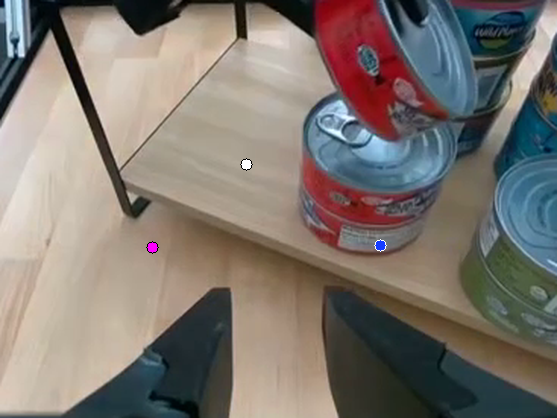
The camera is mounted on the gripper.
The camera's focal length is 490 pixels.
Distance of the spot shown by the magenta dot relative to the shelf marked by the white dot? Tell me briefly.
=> Around 9.5 centimetres, point to point.
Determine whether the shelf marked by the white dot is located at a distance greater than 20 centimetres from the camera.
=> Yes.
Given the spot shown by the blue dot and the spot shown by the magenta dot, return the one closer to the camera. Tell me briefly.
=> The spot shown by the blue dot is nearer the lens.
